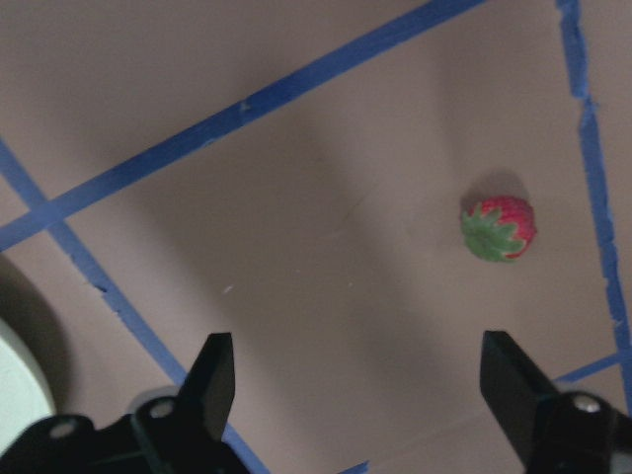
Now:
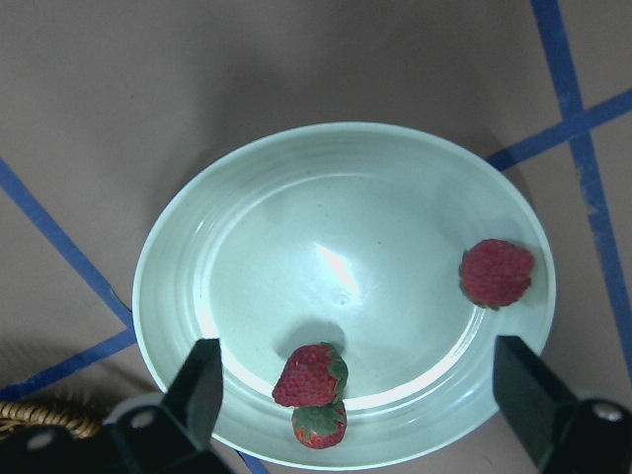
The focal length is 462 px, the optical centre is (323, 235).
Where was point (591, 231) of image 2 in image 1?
[111, 309]
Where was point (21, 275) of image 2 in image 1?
out of view
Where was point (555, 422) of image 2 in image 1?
on the gripper
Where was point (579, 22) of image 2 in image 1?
out of view
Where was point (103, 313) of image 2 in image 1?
out of view
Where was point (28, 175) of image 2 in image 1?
out of view
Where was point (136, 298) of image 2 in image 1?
out of view
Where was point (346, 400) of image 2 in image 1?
out of view
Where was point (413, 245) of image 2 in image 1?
out of view
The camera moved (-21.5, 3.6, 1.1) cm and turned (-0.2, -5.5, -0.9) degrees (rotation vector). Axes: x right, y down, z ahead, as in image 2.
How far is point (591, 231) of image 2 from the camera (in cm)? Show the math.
Match in image 1: (111, 309)
Lens distortion: small
Corrected for the turn = (111, 309) rotated by (0.2, 5.5, 0.9) degrees = (162, 302)
Shift in x = 162 - 591 = -429 px
Pixels from centre = 162 - 323 = -161 px
Depth = (focal length × move right - pixels from centre × move ahead) / shift = (462 × (-21.5) - (-161) × 1.1) / (-429) = (-9933 - (-177.1)) / (-429) = -9755.9 / (-429) = 22.7 cm
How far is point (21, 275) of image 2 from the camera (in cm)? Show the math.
Match in image 1: out of view, so can't triangulate
Estimated depth ≈ 23.0 cm
